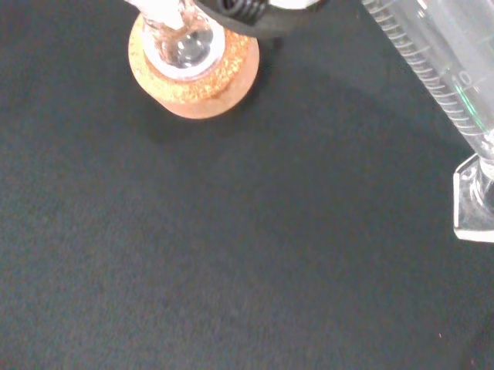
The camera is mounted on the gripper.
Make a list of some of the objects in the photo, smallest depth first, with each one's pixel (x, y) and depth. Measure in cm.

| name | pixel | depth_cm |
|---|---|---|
| clear glass flask | [179, 39] | 28.0 |
| round cork stand | [215, 93] | 28.2 |

